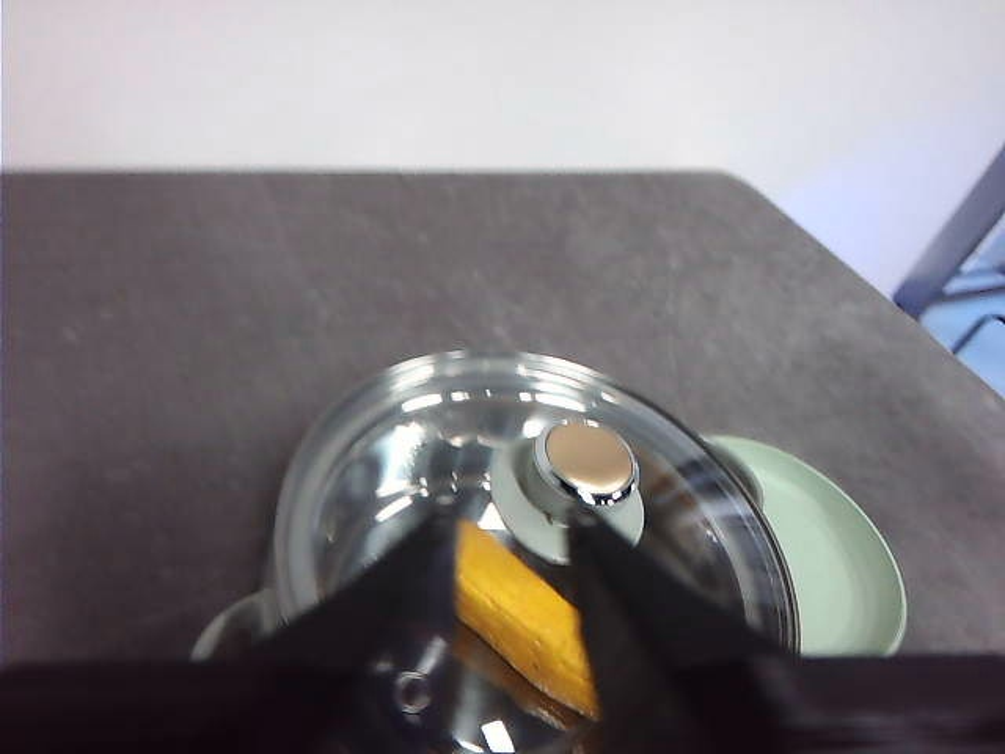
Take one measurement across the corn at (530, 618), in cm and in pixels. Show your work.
True size ~ 4.2 cm
Edges: (499, 654), (555, 591)
Size in pixels = sqrt((555 - 499)**2 + (654 - 591)**2) = 84 px
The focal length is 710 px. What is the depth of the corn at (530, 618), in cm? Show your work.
Depth = focal length * true size / size in pixels = 710 * 4.2 / 84 = 35.5 cm
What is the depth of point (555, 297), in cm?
72.2
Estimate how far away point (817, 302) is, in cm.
86.8
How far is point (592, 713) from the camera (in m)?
0.34
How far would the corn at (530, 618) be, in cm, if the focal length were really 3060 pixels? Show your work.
Depth = focal length * true size / size in pixels = 3060 * 4.2 / 84 = 153.0 cm
